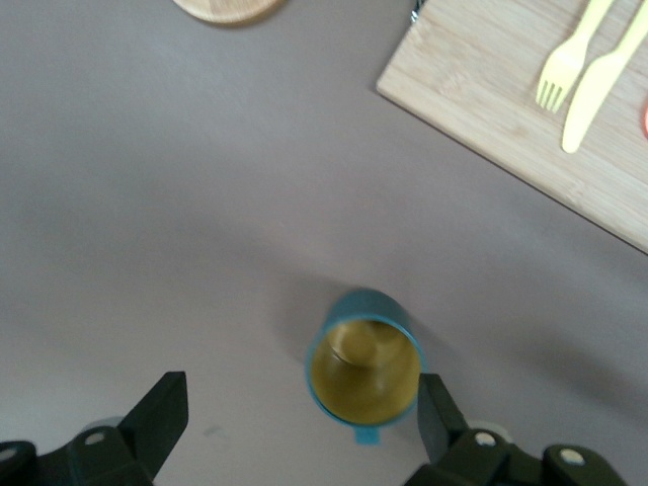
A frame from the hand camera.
**In this picture, how far from the camera is the cup at pixel (365, 368)?**
Estimated at 36.4 centimetres.

**What's the as-the-crow-flies distance from pixel (61, 86) to the cup at pixel (365, 368)?**
Just about 39.5 centimetres.

**Can you estimate how far pixel (404, 211) is from pixel (396, 447)?**
Looks like 22.3 centimetres.

**At what distance from the camera does pixel (176, 55) appear?**
Close to 35.9 centimetres.

**Distance between pixel (319, 428) and pixel (193, 158) please**
Close to 28.4 centimetres.

